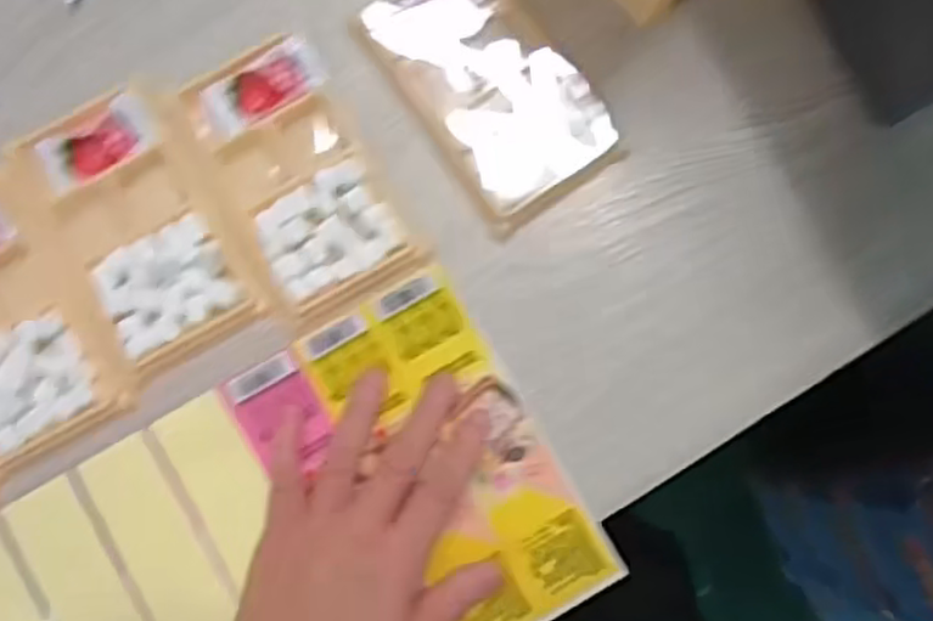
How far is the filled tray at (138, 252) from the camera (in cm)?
39.9
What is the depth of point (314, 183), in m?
0.396
